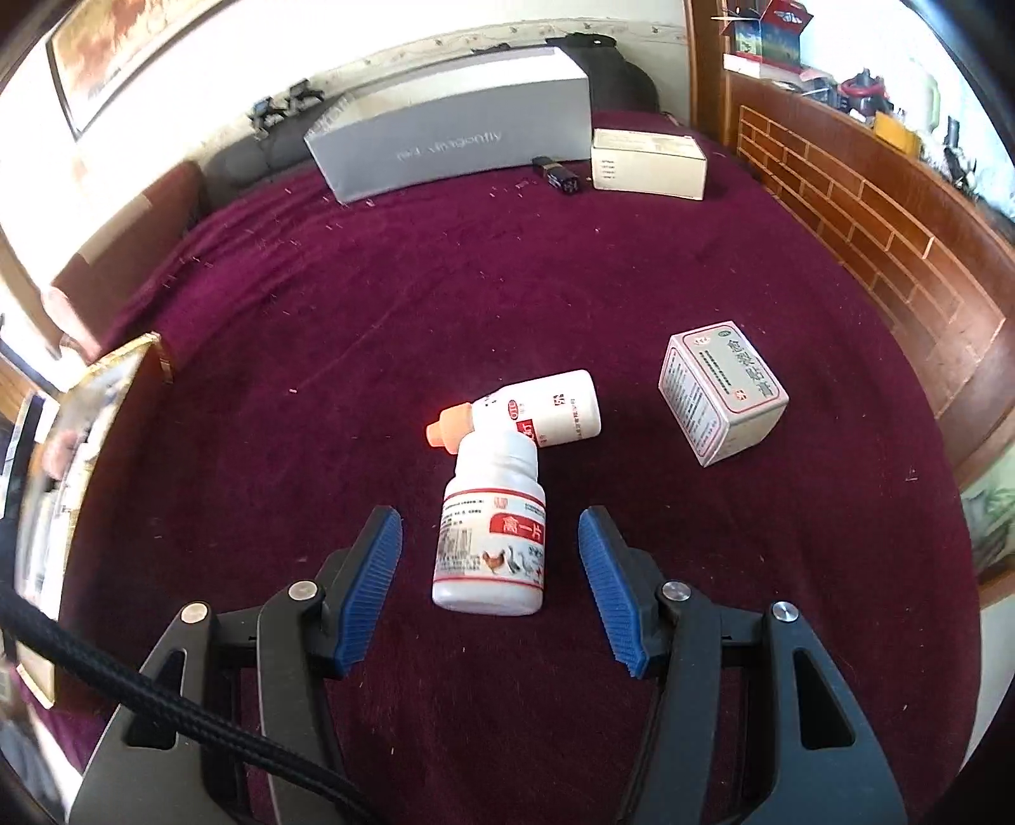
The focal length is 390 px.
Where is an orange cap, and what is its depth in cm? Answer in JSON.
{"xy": [453, 428], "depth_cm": 15.5}
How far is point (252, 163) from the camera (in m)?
1.10
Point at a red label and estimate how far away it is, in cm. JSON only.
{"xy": [491, 540], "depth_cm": 11.1}
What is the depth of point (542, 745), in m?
0.10
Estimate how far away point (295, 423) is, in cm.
20.0
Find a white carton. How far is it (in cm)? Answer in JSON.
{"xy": [647, 165], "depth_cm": 26.0}
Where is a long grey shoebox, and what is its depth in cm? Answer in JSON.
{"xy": [456, 146], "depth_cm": 32.2}
